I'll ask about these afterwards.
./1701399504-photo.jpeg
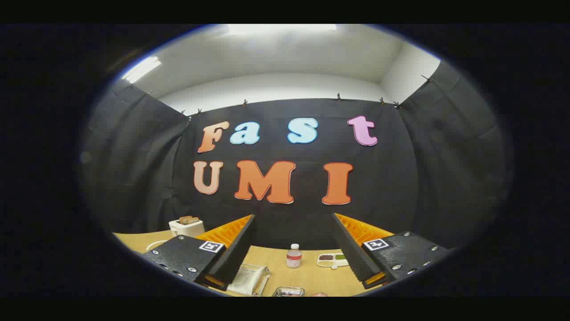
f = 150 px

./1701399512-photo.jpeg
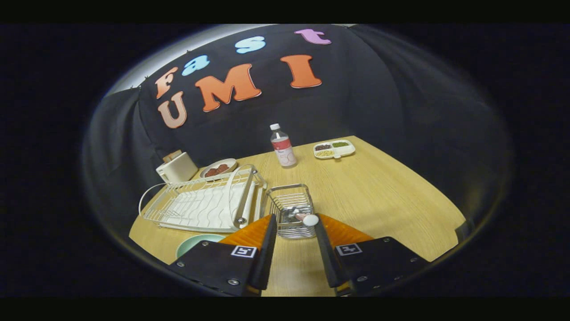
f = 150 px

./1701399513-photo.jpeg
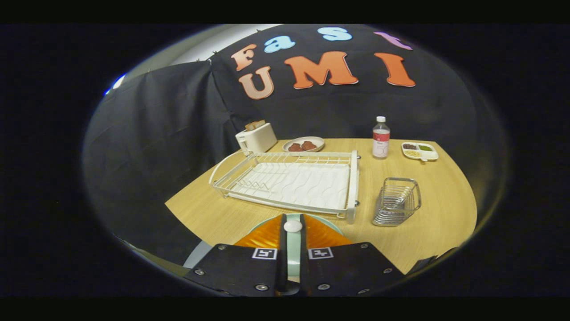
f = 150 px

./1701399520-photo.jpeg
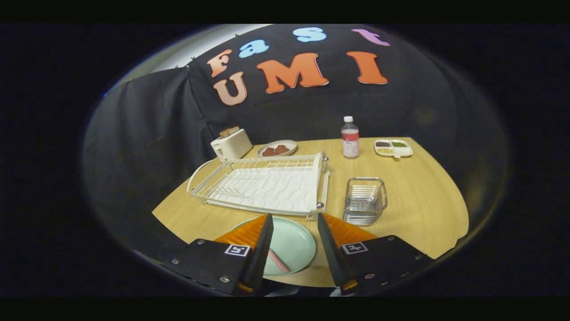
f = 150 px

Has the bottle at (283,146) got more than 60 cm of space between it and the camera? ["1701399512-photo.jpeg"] no
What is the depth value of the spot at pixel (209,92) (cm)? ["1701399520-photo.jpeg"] 71.1
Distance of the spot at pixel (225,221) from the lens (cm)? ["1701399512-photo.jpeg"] 30.3
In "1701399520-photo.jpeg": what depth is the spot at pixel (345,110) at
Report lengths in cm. 57.9
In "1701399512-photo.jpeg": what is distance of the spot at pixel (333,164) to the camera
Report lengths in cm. 45.9
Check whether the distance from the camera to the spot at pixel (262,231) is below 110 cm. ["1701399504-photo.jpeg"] yes
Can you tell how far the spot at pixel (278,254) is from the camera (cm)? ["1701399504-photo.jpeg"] 69.9
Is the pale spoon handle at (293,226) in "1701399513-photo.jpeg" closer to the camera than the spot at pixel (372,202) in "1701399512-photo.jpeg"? yes
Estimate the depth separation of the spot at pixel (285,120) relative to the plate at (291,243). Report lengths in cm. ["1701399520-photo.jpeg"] 43.3
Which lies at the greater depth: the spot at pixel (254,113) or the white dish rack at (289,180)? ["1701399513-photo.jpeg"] spot at pixel (254,113)
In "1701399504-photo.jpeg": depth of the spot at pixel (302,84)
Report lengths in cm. 142.1
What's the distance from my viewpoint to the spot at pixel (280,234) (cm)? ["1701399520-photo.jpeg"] 29.8
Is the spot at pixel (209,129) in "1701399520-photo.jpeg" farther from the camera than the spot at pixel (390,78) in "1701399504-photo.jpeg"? no
